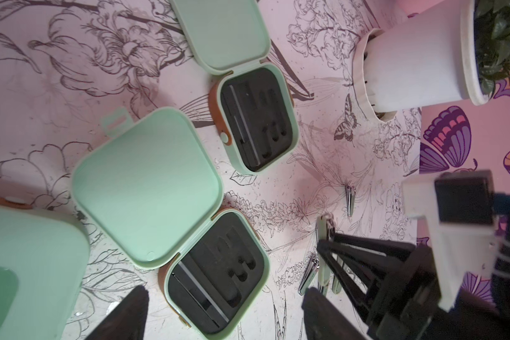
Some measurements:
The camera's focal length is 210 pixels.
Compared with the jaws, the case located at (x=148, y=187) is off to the left.
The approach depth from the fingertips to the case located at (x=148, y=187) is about 92 millimeters.
